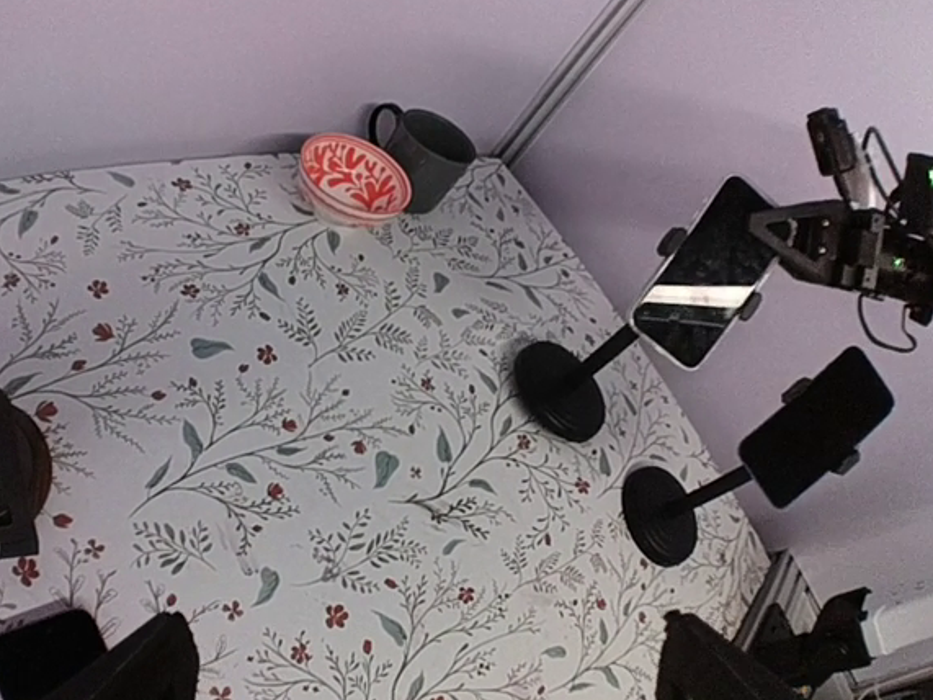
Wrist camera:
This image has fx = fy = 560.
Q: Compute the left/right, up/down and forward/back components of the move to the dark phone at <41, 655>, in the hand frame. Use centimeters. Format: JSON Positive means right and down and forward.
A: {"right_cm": -20.8, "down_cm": 15.0, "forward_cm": 7.5}
